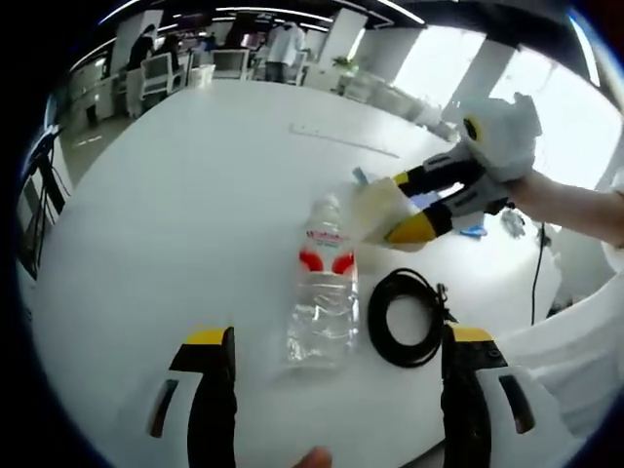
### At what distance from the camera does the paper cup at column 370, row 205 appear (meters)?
0.205 meters

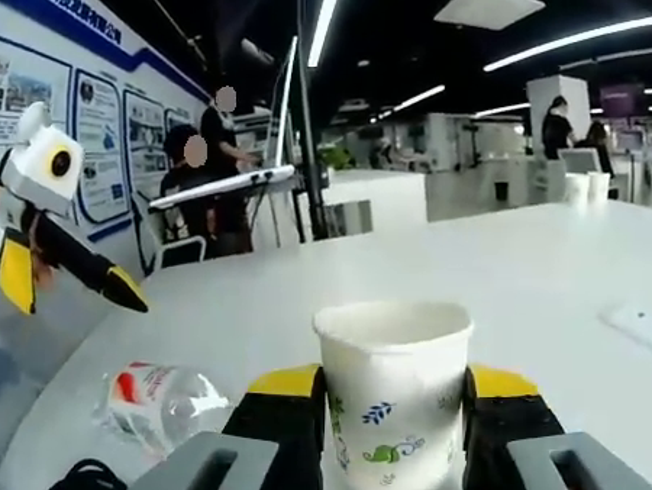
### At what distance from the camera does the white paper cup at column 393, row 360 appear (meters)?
0.083 meters

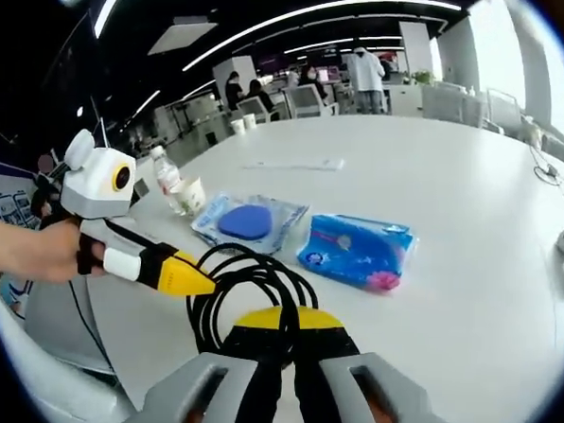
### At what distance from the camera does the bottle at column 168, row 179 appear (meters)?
0.394 meters

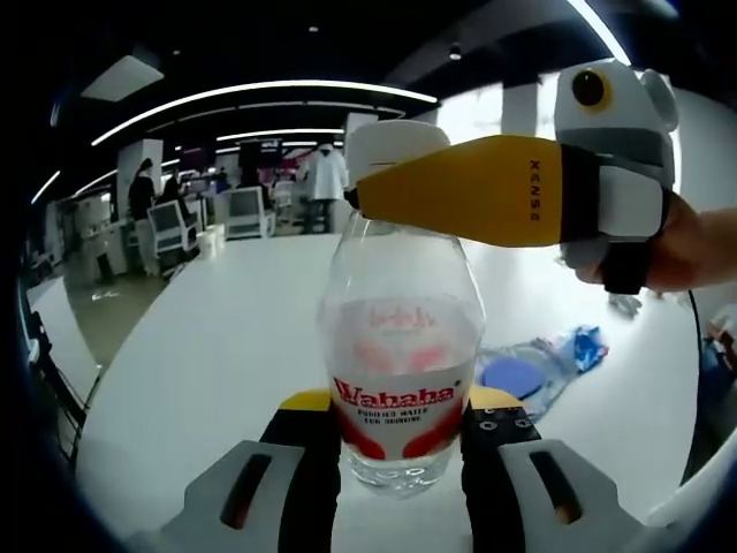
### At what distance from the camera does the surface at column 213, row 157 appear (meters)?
2.148 meters

